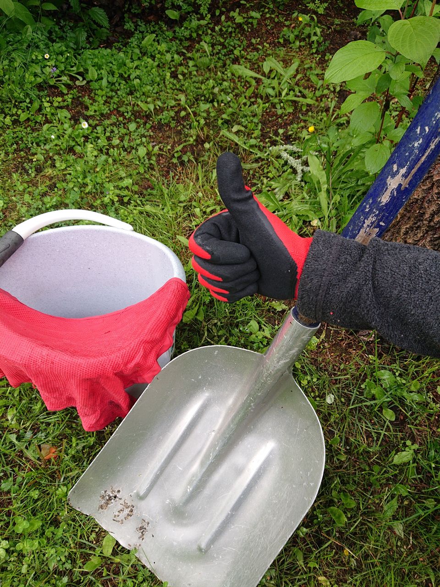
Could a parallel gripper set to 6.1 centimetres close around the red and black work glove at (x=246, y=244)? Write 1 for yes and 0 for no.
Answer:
0
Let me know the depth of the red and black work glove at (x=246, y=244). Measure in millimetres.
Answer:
573 millimetres
